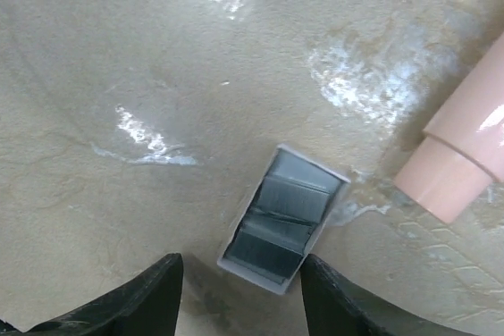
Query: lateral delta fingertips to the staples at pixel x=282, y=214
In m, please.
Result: right: 0.017 m
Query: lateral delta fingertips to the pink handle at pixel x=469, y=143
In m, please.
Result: right: 0.071 m
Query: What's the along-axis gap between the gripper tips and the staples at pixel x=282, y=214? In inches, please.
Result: ~0.5 in
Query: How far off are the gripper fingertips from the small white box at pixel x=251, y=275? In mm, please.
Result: ~10 mm
